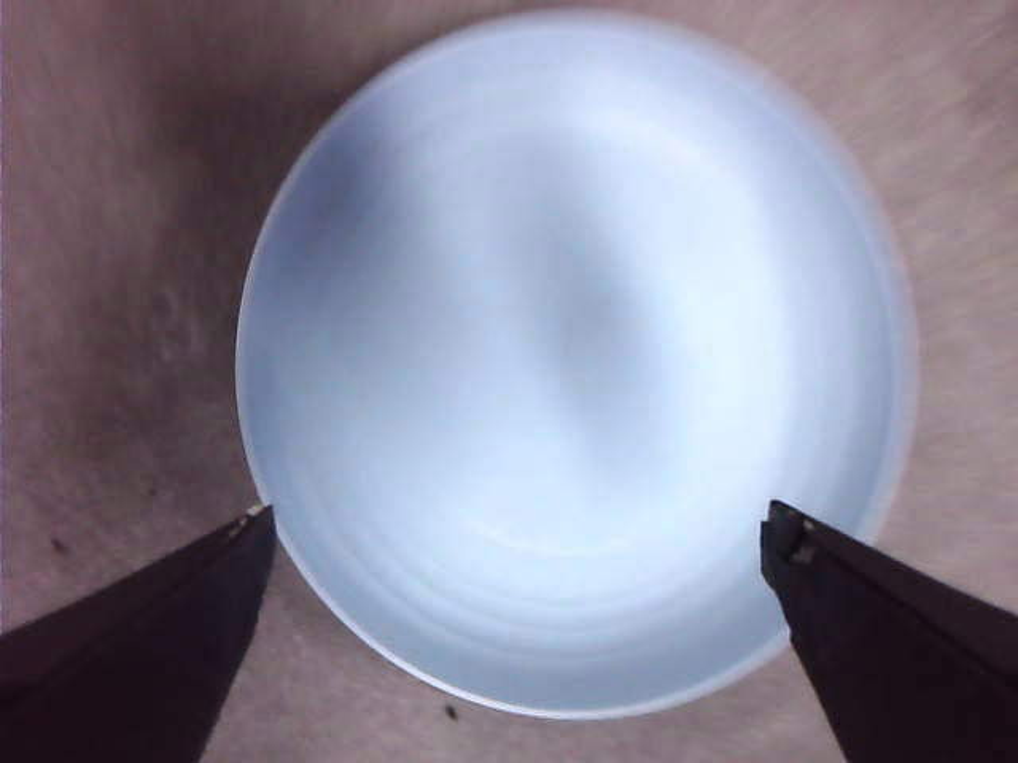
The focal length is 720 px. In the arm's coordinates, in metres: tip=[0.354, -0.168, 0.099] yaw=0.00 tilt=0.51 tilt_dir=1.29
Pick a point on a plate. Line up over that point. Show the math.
Plate: at (575, 310)
Spot straight below the gripper: (477, 508)
Error right in the picture ≈ 0.030 m
Error up in the picture ≈ 0.061 m
Picture right, in the arm's axes = (cos(yaw), sin(yaw)) = (cos(0.00), sin(0.00)) = (1.000, 0.000)
Picture up, in the arm's axes = (-sin(yaw), cos(yaw)) = (0.000, 1.000)
Move = error right * picture right + error up * picture up = 0.030 * (1.000, 0.000) + 0.061 * (0.000, 1.000) = (0.030, 0.061) m
Goal = tip + move = (0.354, -0.168) + (0.030, 0.061) = (0.384, -0.107) m
Length of the move = sqrt(0.030^2 + 0.061^2) = 0.068 m
Lined up before the move (within 0.02 m)? 0.068 >= 0.02, so no
